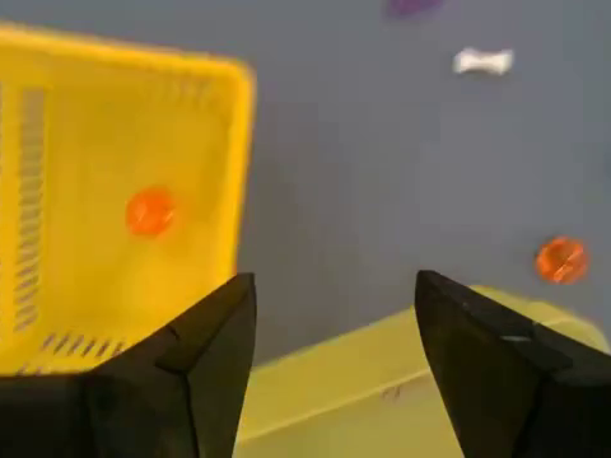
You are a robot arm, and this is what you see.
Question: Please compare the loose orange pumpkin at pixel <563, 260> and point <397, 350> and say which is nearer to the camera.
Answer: point <397, 350>

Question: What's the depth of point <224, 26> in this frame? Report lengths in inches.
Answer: 7.6

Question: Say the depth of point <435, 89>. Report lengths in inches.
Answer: 8.0

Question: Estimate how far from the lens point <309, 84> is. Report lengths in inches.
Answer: 7.9

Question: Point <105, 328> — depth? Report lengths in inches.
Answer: 8.4

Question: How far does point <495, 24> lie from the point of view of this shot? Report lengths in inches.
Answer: 7.8

